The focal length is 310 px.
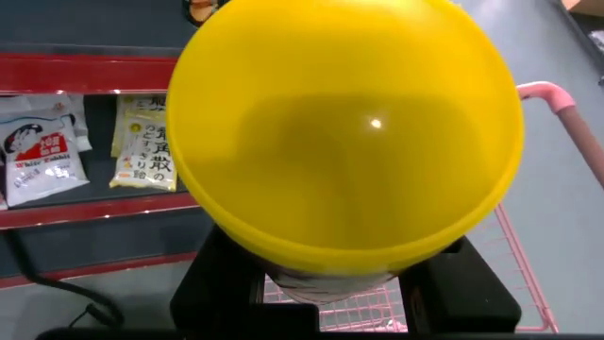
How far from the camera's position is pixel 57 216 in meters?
0.649

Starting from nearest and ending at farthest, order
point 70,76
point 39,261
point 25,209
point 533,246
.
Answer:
1. point 70,76
2. point 25,209
3. point 39,261
4. point 533,246

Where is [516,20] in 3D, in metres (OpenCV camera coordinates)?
(1.515, -1.084, 2.185)

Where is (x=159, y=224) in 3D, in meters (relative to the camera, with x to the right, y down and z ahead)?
(-0.472, 0.168, 1.028)

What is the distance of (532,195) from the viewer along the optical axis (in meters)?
1.629

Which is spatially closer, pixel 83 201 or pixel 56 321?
pixel 83 201

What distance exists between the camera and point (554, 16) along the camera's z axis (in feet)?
7.495

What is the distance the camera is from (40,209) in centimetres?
62.4

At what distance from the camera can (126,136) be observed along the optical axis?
69.4 cm

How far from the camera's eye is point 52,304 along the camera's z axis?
0.964 meters

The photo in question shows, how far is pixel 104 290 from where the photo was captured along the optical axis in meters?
1.002

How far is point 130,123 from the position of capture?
0.706 m

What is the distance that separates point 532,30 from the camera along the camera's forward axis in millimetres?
2179

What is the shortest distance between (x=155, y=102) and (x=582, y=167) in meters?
2.241

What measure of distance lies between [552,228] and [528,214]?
13.2cm

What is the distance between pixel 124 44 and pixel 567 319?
1.869 m

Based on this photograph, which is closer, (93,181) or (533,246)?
(93,181)

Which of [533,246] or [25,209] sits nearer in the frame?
[25,209]

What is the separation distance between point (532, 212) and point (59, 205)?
75.69 inches

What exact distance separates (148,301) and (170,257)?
0.162 m

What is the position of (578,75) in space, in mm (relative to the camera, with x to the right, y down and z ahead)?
(1911, -685, 2154)

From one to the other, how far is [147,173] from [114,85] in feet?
1.218

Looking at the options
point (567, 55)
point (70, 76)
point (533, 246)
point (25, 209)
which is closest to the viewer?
point (70, 76)
